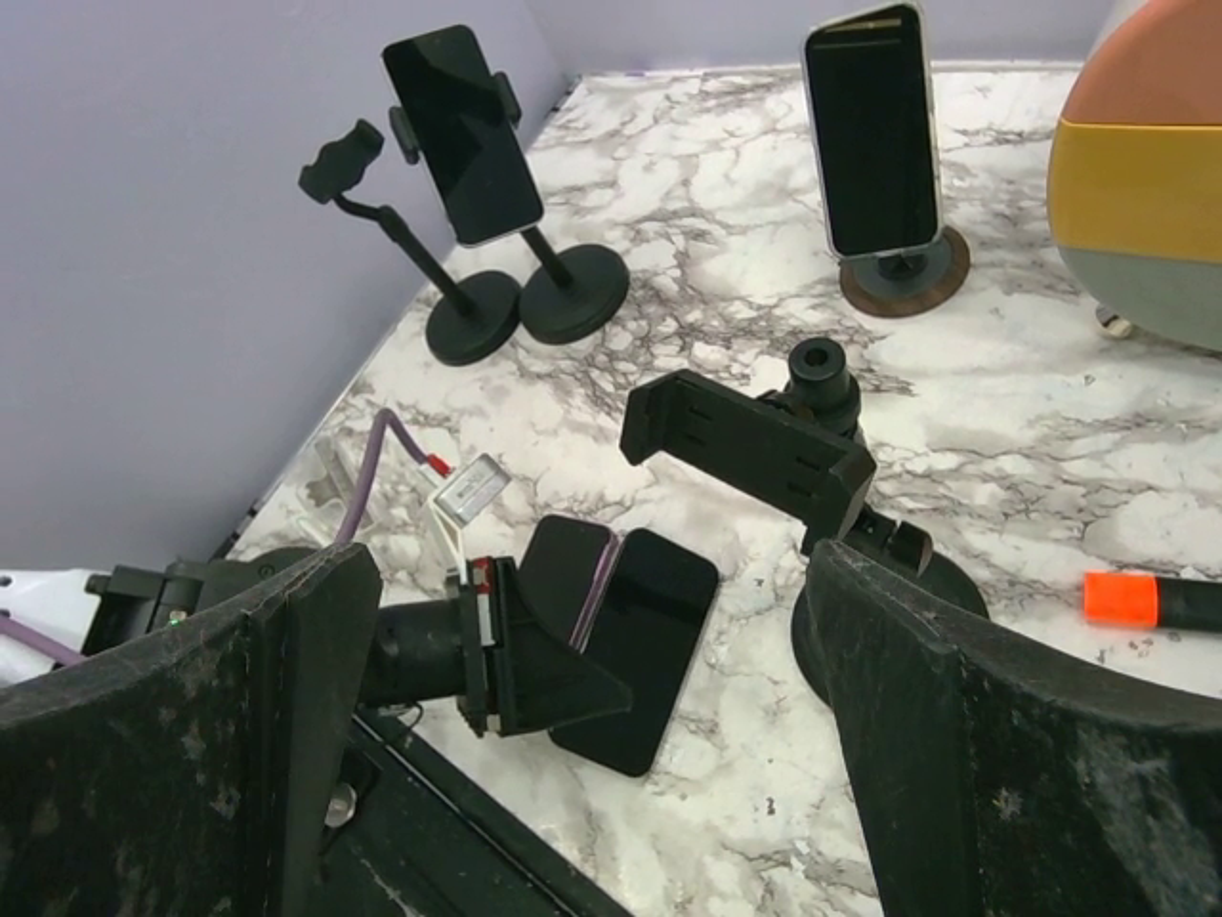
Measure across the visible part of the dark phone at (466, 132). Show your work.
Physical size ≈ 6.7 cm
Edges: (421, 152), (507, 116)
Size in the image = √((507 − 421)² + (152 − 116)²) = 93 px
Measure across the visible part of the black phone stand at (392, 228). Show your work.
Physical size ≈ 22.6 cm
Edges: (322, 151), (500, 345)
Size in the image = √((500 − 322)² + (345 − 151)²) = 263 px
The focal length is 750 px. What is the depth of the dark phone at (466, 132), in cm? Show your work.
Distance from the camera = focal length × physical size ÷ size in the image = 750 × 6.7 ÷ 93 = 54.0 cm
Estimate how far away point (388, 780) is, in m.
0.544
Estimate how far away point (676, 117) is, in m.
0.796
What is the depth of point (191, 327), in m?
0.718
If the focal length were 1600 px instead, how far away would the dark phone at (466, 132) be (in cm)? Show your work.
Distance from the camera = focal length × physical size ÷ size in the image = 1600 × 6.7 ÷ 93 = 115.3 cm
